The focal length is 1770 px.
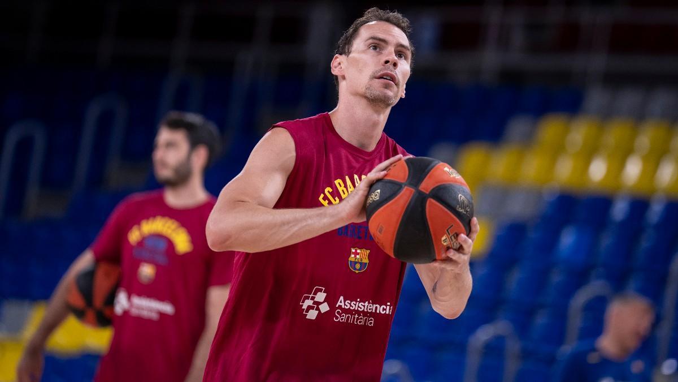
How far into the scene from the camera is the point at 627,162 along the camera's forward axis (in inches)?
733

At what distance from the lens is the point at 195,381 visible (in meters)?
8.28

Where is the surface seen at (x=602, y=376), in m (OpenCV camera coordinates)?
(1.53, 1.07, 10.29)

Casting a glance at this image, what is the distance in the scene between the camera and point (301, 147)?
580 centimetres

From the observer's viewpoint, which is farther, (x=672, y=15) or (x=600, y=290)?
(x=672, y=15)

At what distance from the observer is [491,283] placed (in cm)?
1652

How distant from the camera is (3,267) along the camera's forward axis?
68.7 ft

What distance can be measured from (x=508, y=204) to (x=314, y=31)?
784 centimetres

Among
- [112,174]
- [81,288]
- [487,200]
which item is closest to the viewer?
[81,288]

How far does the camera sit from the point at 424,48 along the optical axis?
24.7 meters

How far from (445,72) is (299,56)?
91.2 inches

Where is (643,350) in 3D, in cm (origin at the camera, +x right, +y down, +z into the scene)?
(242, 127, 1410)

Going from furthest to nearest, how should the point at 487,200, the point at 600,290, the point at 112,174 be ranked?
the point at 112,174, the point at 487,200, the point at 600,290

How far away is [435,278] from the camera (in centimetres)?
635

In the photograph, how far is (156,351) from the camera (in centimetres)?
891

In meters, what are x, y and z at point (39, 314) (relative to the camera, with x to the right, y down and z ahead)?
(-3.34, 1.37, 19.73)

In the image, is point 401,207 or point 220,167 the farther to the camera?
point 220,167

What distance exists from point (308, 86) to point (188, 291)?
1552 centimetres

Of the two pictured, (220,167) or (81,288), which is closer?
(81,288)

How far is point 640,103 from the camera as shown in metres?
20.4

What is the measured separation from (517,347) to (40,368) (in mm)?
6232

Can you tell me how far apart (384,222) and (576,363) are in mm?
5277

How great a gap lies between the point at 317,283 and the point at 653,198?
12029 mm
